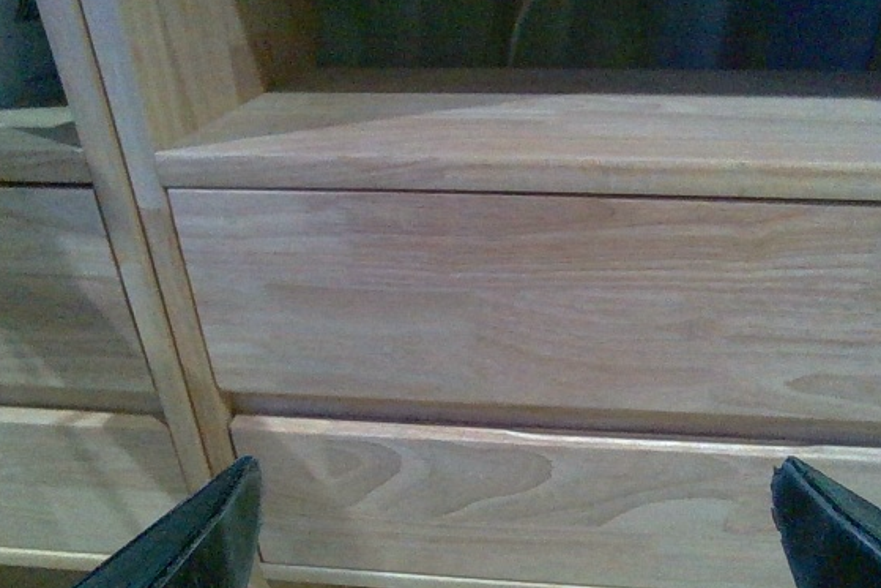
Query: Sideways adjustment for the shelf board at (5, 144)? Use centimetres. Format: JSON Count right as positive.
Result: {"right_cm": -26.4}
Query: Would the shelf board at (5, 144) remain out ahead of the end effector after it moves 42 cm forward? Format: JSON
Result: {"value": false}
